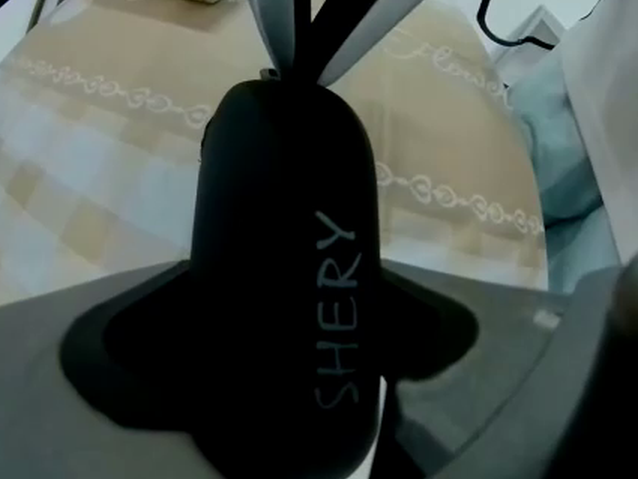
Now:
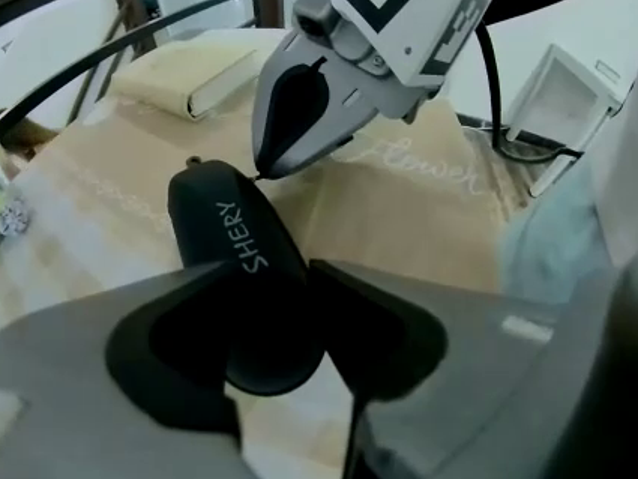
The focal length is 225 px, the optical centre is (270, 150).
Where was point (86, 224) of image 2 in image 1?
[75, 135]
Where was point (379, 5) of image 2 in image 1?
moved
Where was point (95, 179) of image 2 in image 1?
[79, 78]
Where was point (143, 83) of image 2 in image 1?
out of view
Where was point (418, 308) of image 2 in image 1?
on the gripper
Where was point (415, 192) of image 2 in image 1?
[466, 95]
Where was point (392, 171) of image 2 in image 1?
[443, 73]
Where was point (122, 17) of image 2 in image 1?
out of view
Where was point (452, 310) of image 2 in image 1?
on the gripper
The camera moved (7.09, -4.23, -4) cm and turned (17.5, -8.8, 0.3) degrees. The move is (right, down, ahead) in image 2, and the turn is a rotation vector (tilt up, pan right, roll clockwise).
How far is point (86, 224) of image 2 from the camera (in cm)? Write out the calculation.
In image 1: (75, 135)
Lens distortion: too large to triangulate
Depth ≈ 18.4 cm
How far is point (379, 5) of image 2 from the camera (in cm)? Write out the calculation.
In image 1: it moved, so can't triangulate
Depth ≈ 8.4 cm
